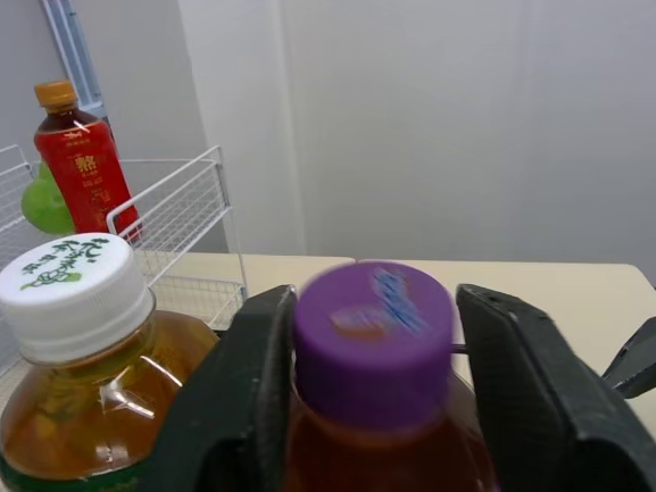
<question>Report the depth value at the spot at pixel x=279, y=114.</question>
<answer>1.020 m</answer>
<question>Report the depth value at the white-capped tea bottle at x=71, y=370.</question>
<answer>0.110 m</answer>
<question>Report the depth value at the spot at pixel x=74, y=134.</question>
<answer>0.376 m</answer>
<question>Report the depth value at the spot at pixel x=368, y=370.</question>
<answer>0.071 m</answer>
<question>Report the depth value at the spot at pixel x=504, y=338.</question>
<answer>0.070 m</answer>
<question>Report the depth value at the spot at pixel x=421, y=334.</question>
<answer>0.073 m</answer>
